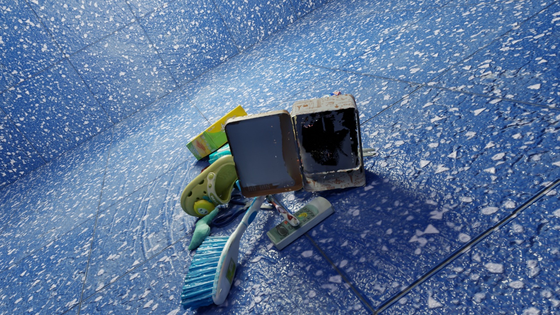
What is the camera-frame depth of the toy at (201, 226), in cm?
91.6
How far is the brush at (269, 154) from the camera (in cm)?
95.5
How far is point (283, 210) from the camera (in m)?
0.811
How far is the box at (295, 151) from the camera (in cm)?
80.7
